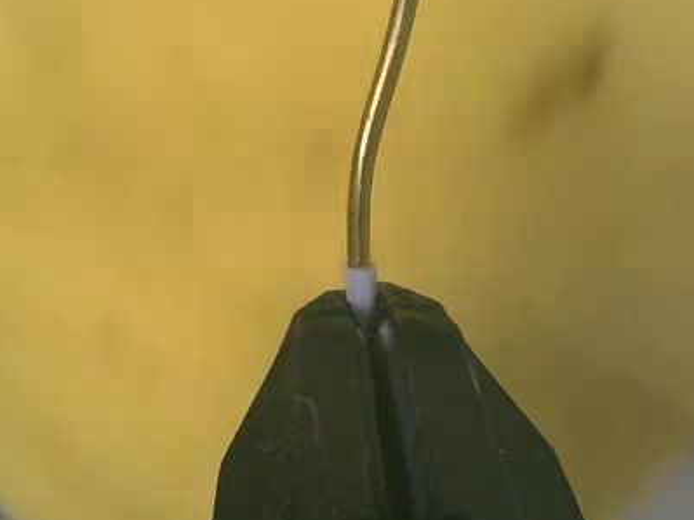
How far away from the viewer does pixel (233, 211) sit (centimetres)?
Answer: 15.1cm
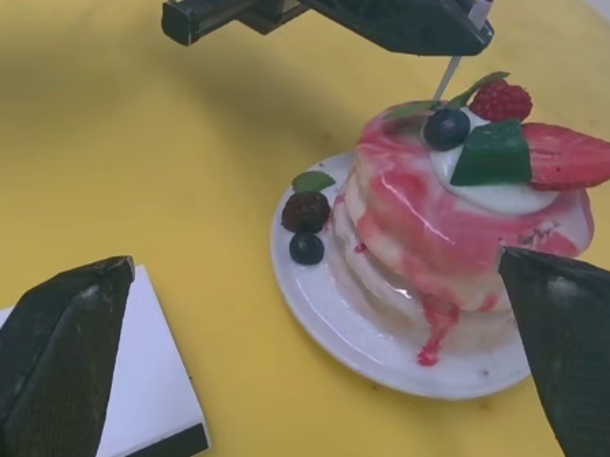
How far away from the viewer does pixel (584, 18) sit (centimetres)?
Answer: 39.0cm
